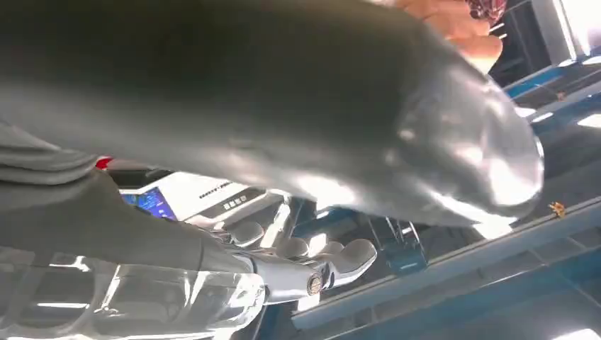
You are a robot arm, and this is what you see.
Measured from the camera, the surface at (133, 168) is 1.2 meters away.
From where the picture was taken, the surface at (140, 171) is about 1.2 meters away.
